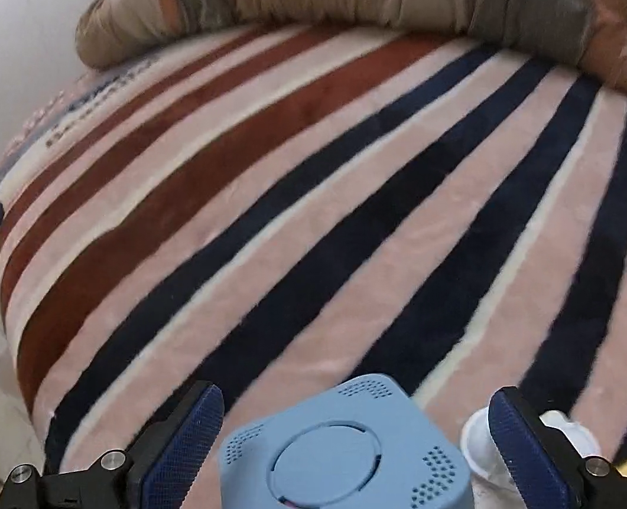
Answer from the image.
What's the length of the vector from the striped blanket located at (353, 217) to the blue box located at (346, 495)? 17.1 cm
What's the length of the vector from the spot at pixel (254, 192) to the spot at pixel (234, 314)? 10.2 cm
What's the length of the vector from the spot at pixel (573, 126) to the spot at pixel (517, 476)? 32.6 cm
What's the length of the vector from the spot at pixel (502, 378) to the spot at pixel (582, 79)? 40.9 cm
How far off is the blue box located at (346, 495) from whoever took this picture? 9.0 cm
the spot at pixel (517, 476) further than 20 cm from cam no
